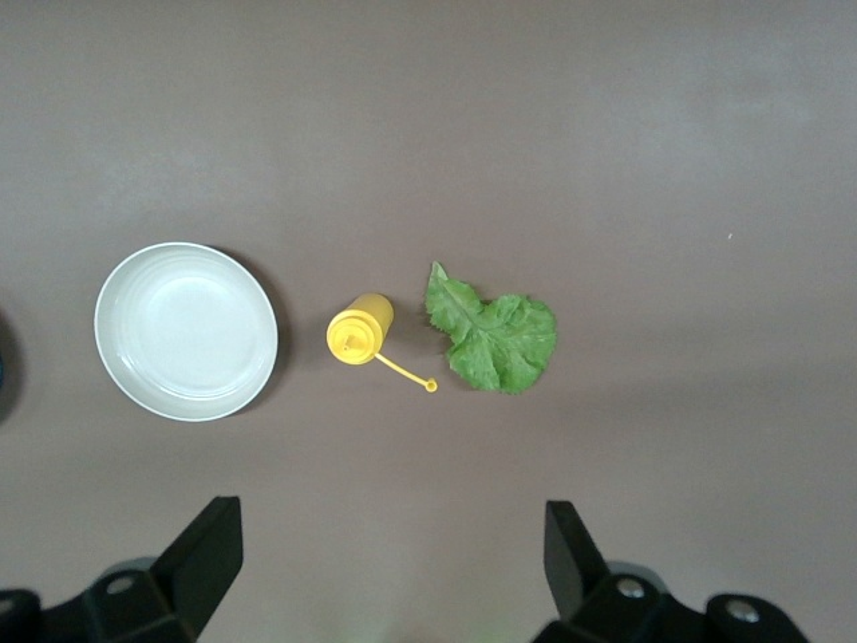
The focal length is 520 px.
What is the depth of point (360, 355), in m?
0.43
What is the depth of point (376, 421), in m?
0.60
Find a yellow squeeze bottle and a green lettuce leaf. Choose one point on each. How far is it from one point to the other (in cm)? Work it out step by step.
Yellow squeeze bottle: pixel (359, 331), depth ≈ 42.6 cm
Green lettuce leaf: pixel (496, 339), depth ≈ 56.4 cm
Gap in the image plane ≈ 12.9 cm
Depth gap = 56.4 − 42.6 = 13.8 cm
Straight-line distance = √(gap in the image plane² + depth gap²) = √(12.9² + 13.8²) = 18.9 cm
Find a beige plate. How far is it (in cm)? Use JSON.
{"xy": [185, 331], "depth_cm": 57.6}
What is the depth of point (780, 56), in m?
0.52
